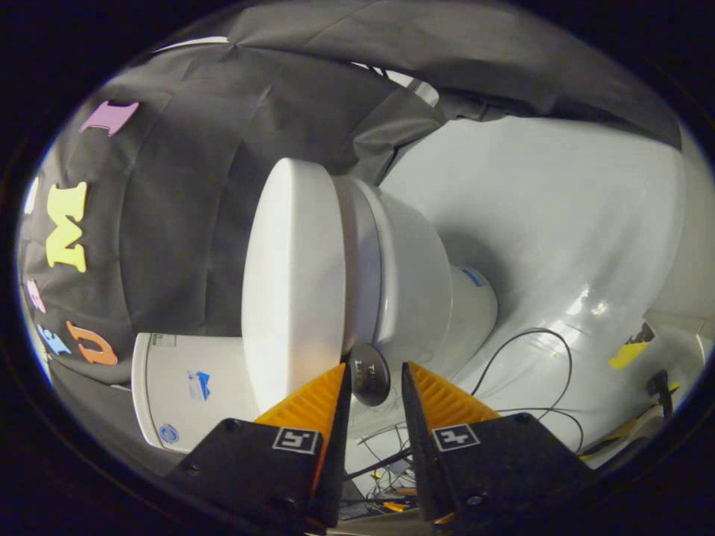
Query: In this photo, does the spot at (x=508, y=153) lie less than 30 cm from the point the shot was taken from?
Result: nope
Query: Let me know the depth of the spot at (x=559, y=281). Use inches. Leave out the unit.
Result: 11.3
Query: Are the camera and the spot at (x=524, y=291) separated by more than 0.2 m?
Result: yep
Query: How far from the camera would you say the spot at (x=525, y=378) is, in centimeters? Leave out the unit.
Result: 28.5
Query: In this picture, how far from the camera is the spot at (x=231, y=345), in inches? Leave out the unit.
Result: 20.3
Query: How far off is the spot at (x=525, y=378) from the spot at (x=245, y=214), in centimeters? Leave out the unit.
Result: 105.0
